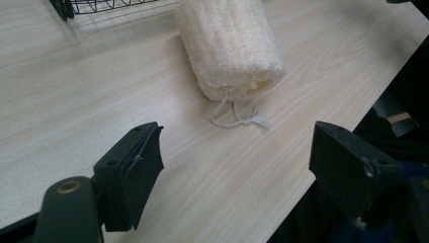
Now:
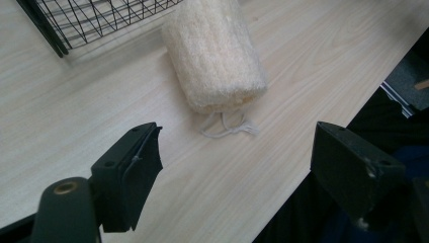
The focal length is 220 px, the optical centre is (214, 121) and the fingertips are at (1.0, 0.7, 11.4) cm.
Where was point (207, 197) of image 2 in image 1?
[217, 190]
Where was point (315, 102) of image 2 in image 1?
[322, 105]
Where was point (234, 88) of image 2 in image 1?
[251, 66]
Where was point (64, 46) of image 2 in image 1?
[72, 7]
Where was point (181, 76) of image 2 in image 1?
[193, 57]
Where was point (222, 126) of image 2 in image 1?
[233, 115]
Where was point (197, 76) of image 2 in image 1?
[212, 53]
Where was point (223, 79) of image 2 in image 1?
[239, 55]
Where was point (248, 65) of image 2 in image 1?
[266, 43]
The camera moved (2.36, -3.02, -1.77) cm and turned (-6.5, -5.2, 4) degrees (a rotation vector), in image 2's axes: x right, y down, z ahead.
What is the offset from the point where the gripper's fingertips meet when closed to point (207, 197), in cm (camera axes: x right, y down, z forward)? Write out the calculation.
Match in image 1: (217, 190)
Lens distortion: small
With the camera's turn undone = (217, 190) rotated by (6.5, 5.2, -4) degrees = (241, 163)
Disparity in x = 241 - 207 = 34 px
Pixels from centre = 241 - 214 = 27 px
Depth = (focal length * move right - pixels from centre * move ahead) / disparity = (220 * 2.36 - 27 * (-1.77)) / 34 = (519.2 - (-47.79)) / 34 = 566.99 / 34 = 16.7 cm
Right of the camera = (x - centre x) * depth / focal length = (207 - 214) * 16.7 / 220 = -0.5 cm
Down from the camera = (y - centre y) * depth / focal length = (197 - 121) * 16.7 / 220 = 5.8 cm
From the fingertips = (right, down, depth) - fingertips = (-0.5, 5.8, 16.7) - (1.0, 0.7, 11.4) = (-1.5, 5.1, 5.3) cm
Would closing now pinch that exact spot? no
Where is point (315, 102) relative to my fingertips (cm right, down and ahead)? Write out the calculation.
Match in image 1: (322, 105)
Lens distortion: small
With the camera's turn undone = (322, 105) rotated by (6.5, 5.2, -4) degrees = (348, 69)
Disparity in x = 348 - 315 = 33 px
Pixels from centre = 348 - 214 = 134 px
Depth = (focal length * move right - pixels from centre * move ahead) / disparity = (220 * 2.36 - 134 * (-1.77)) / 33 = (519.2 - (-237.18)) / 33 = 756.38 / 33 = 22.9 cm
Right of the camera = (x - centre x) * depth / focal length = (315 - 214) * 22.9 / 220 = 10.5 cm
Down from the camera = (y - centre y) * depth / focal length = (102 - 121) * 22.9 / 220 = -2.0 cm
From the fingertips = (right, down, depth) - fingertips = (10.5, -2.0, 22.9) - (1.0, 0.7, 11.4) = (9.5, -2.7, 11.5) cm
Would closing now pinch that exact spot? no
